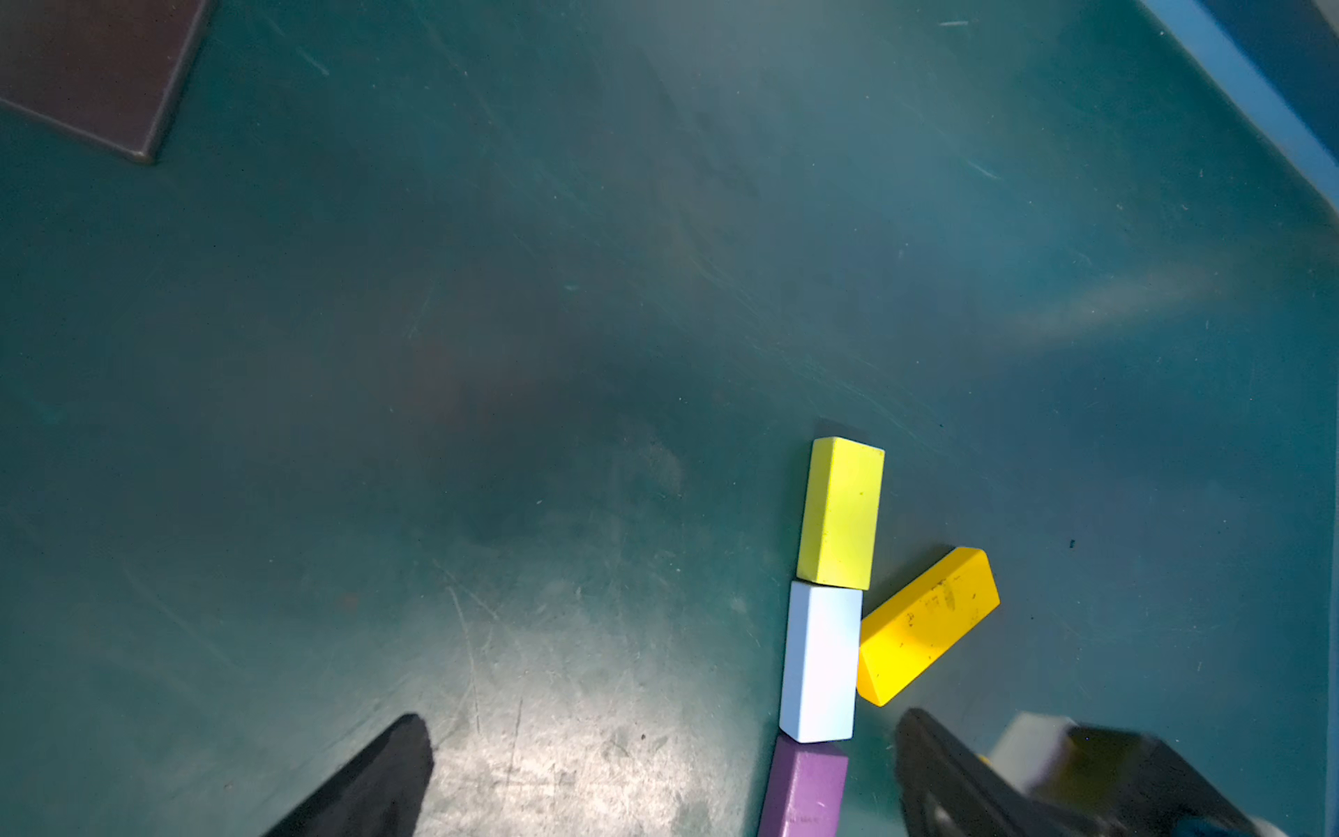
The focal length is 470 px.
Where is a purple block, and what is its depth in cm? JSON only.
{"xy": [806, 782], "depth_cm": 19.1}
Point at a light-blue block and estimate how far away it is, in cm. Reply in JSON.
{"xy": [825, 608], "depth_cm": 19.7}
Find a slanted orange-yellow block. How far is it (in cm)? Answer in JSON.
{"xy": [927, 617], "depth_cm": 22.2}
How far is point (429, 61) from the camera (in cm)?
16.0
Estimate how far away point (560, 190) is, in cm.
17.5
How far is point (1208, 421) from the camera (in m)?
0.34
